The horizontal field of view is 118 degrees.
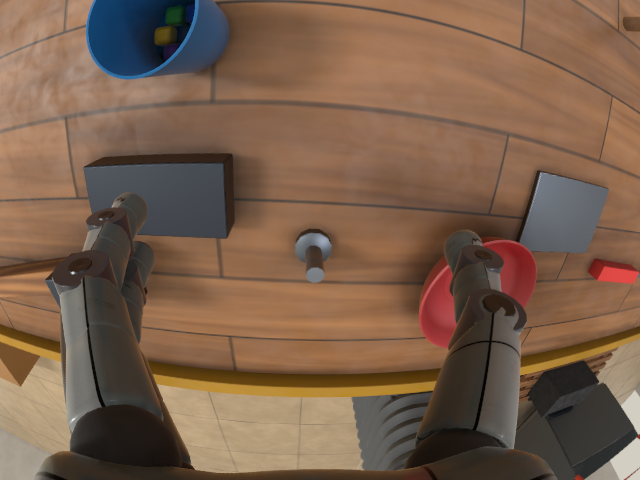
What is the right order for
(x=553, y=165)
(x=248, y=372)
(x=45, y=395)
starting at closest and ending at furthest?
(x=553, y=165), (x=248, y=372), (x=45, y=395)

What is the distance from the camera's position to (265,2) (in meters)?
0.201

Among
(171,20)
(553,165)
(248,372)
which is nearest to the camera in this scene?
(171,20)

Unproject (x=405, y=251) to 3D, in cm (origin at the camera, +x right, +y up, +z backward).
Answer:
(9.0, -1.2, -32.0)

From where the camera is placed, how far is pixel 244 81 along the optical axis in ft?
0.764

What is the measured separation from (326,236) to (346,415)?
2.058m

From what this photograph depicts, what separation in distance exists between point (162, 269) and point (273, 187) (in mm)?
159

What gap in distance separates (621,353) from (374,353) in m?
3.926

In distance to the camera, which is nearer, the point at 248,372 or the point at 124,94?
the point at 124,94

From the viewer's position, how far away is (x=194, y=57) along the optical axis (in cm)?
16.5

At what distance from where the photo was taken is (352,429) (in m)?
2.053

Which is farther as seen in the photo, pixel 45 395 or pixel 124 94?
pixel 45 395

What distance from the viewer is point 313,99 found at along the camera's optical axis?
244 millimetres

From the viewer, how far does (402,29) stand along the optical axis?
0.217 metres

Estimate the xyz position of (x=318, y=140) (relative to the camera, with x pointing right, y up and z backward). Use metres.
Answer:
(-0.001, 0.086, -0.261)

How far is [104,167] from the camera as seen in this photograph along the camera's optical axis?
0.222m

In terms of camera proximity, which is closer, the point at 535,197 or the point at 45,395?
the point at 535,197

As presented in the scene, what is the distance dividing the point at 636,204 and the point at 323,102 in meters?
0.505

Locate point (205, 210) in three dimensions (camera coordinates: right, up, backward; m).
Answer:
(-0.096, 0.025, -0.248)

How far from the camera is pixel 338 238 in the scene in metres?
0.308

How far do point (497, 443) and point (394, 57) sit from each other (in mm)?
269

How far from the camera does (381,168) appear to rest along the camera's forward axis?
0.906 feet

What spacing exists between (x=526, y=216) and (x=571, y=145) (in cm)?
10.6
